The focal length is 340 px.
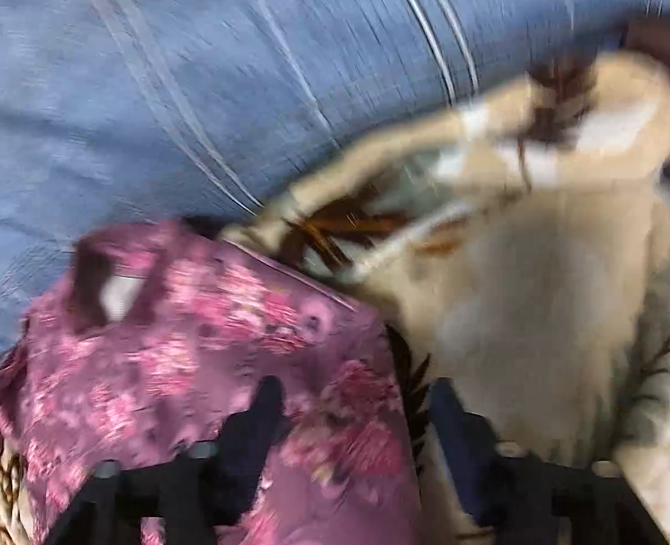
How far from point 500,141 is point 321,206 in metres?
0.113

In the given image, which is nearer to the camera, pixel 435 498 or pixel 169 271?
pixel 435 498

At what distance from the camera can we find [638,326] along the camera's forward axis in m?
0.121

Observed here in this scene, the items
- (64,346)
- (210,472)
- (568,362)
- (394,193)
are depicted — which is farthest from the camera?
(64,346)

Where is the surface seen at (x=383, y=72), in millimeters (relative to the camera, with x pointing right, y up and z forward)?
(24, 104, 155)

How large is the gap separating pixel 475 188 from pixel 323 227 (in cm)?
9.0

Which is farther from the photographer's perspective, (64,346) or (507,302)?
(64,346)

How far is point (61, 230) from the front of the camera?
21.7 cm

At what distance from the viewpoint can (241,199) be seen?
0.697 feet

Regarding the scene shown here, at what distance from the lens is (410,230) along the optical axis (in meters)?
0.184

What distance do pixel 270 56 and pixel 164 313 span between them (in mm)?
175

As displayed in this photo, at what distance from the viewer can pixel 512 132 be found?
161mm

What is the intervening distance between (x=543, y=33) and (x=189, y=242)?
25.1 cm

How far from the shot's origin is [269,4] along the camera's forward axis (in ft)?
0.440

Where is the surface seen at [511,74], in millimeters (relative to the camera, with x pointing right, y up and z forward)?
(93, 109, 145)

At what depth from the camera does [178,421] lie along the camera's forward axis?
7.30 inches

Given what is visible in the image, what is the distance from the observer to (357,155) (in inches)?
7.60

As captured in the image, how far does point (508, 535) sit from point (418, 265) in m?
0.145

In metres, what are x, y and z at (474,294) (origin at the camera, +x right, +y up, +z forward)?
(0.070, -0.010, 0.161)

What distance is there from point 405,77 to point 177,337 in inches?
8.10

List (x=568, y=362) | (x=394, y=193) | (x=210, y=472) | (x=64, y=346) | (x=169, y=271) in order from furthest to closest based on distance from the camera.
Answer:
(x=64, y=346) > (x=169, y=271) > (x=394, y=193) > (x=568, y=362) > (x=210, y=472)

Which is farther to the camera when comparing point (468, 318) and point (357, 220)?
point (357, 220)

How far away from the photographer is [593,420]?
0.115 m
